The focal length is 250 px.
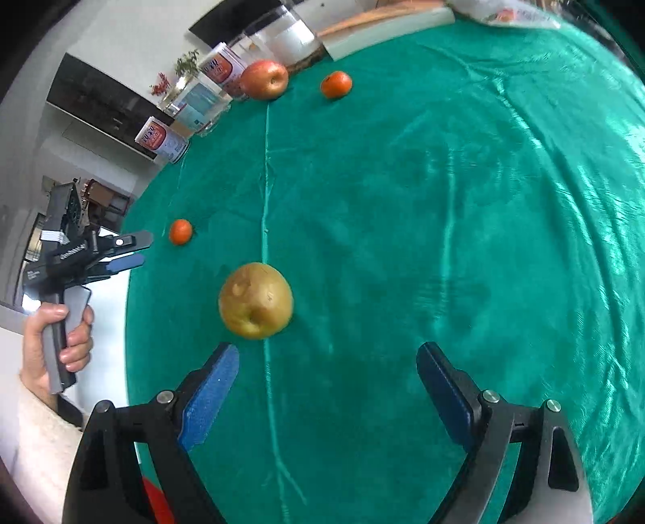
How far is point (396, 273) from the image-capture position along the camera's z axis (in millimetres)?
145

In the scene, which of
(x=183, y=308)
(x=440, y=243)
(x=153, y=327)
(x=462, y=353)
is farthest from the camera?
(x=153, y=327)

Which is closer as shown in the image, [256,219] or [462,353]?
[462,353]

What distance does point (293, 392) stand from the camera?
0.515ft

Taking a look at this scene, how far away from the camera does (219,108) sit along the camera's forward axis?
0.357 metres

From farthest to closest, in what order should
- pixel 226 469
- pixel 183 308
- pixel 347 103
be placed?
pixel 183 308
pixel 347 103
pixel 226 469

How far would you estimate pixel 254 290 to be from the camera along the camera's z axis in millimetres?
141

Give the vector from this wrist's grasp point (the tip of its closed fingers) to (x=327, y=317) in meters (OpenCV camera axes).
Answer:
(0.000, -0.010, 0.031)

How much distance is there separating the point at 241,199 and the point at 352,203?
13.8 centimetres

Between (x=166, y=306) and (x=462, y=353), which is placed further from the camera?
(x=166, y=306)

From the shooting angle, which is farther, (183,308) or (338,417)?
(183,308)

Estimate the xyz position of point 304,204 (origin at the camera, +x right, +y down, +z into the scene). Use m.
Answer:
(-0.019, -0.060, 0.200)

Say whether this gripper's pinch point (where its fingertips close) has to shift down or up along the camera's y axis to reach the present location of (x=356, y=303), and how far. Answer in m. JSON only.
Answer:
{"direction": "up", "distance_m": 0.020}

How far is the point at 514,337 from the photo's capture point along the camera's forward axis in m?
0.101

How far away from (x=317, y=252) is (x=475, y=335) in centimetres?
11.9

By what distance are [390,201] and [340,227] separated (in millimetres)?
41

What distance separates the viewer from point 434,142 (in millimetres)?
155

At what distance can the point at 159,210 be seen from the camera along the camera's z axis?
41.6cm

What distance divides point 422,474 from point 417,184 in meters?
0.184

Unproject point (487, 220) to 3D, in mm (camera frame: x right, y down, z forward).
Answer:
(96, -34, 124)

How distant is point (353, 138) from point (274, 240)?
114 millimetres

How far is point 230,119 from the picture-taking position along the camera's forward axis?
1.200 feet

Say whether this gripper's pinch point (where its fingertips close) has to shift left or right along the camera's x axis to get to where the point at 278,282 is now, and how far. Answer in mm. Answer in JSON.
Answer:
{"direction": "left", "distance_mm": 30}

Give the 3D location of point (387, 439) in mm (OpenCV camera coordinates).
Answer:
(35, 94, 118)

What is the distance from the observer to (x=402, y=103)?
0.180 metres

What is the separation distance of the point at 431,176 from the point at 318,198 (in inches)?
3.52

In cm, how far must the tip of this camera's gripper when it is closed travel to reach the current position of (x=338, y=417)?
5.1
